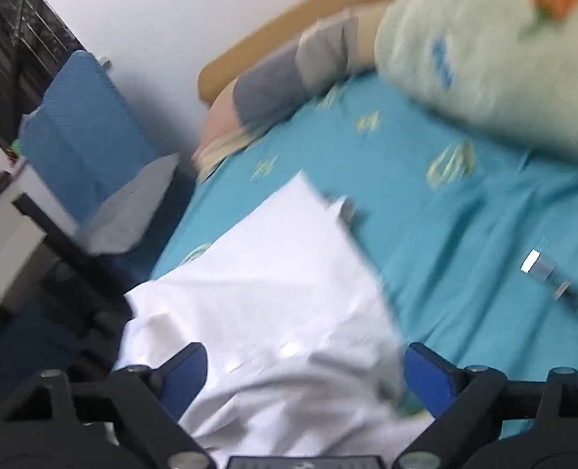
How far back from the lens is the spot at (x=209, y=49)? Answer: roughly 1.169 m
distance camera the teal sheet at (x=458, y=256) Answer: roughly 0.304 m
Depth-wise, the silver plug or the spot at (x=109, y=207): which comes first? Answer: the silver plug
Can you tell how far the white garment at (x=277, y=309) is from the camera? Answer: roughly 0.337 m
